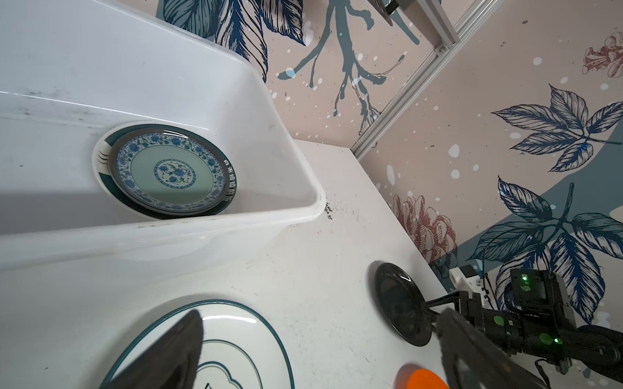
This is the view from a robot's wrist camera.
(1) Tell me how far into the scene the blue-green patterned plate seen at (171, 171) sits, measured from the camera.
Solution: About 36 centimetres
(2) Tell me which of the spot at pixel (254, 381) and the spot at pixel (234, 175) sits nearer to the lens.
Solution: The spot at pixel (254, 381)
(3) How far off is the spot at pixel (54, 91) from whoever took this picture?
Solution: About 32 centimetres
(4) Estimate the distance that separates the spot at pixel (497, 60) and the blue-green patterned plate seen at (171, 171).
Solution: About 76 centimetres
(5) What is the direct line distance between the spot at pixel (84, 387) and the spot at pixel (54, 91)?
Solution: About 33 centimetres
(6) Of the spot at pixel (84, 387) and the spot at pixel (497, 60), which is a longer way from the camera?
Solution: The spot at pixel (497, 60)
